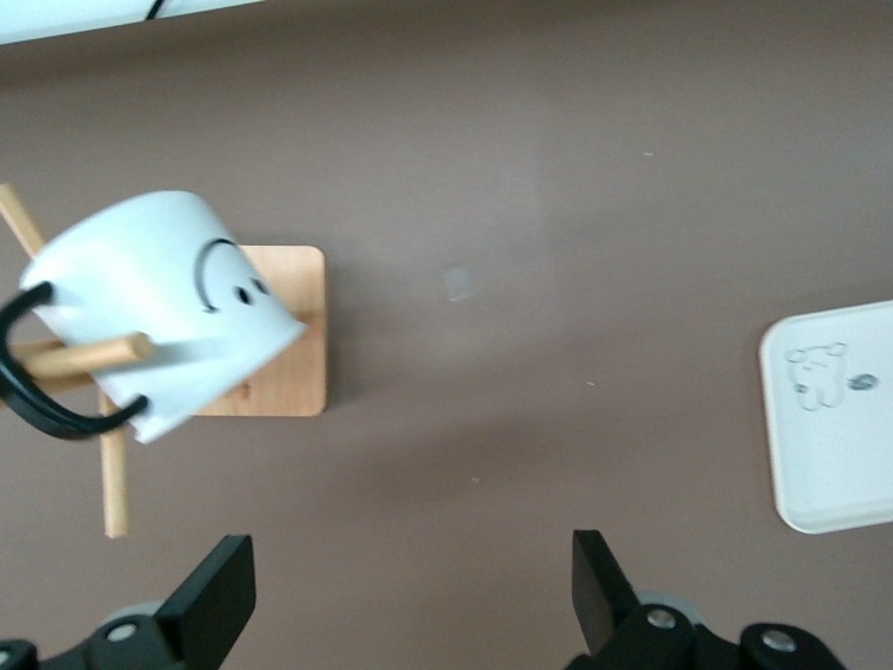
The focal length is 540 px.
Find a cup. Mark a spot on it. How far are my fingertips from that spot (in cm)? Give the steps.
Where the fingertips would meet: at (416, 545), depth ≈ 16.4 cm
Cup: at (154, 265), depth ≈ 23.1 cm
Ahead = object depth - fingertip depth = 23.1 - 16.4 = 6.7 cm
Right of the fingertips ≈ -11.7 cm
Down from the fingertips ≈ -9.5 cm
Total distance = sqrt(ahead^2 + right^2 + down^2) = sqrt(6.7^2 + (-11.7)^2 + (-9.5)^2) = 16.5 cm
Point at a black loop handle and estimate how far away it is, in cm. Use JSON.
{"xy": [20, 391], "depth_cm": 19.3}
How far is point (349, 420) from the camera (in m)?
0.523
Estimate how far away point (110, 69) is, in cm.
48.8
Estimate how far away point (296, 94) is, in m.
0.495
